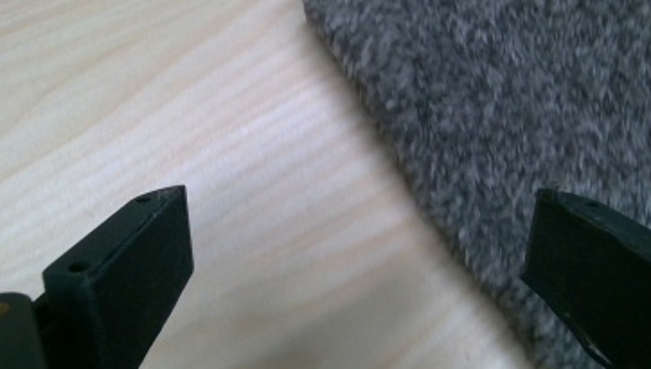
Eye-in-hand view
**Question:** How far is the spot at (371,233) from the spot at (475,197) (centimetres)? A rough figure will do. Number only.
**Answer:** 4

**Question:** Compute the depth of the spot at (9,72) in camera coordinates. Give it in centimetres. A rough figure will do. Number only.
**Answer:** 15

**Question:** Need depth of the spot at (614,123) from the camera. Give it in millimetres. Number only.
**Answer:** 147

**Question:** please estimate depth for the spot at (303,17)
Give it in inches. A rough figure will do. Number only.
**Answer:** 7

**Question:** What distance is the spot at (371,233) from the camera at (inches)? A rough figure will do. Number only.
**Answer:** 5

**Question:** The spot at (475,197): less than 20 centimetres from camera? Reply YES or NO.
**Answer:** YES

